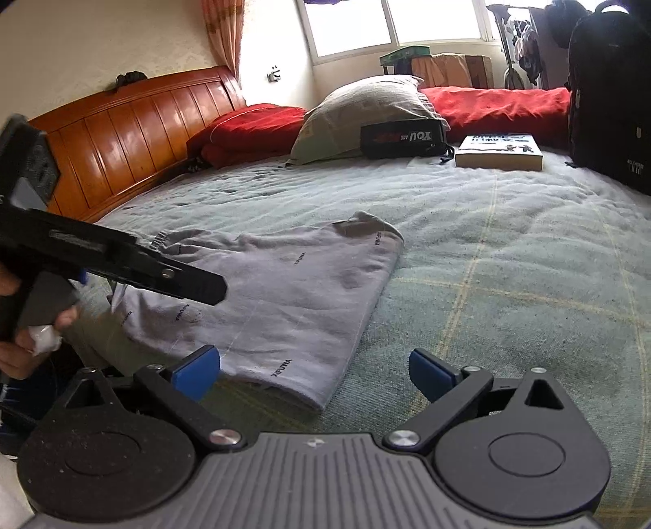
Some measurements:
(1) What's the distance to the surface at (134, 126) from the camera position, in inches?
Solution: The surface at (134, 126) sits about 42.4 inches away.
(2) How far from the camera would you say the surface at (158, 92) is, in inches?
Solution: 45.2 inches, roughly.
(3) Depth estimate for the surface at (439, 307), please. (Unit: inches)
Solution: Close to 8.1 inches.
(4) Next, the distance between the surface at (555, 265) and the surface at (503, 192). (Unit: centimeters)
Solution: Best guess: 19.7 centimeters.
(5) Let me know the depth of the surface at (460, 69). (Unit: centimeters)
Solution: About 132.8 centimeters.
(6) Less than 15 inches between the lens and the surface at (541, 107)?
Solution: no
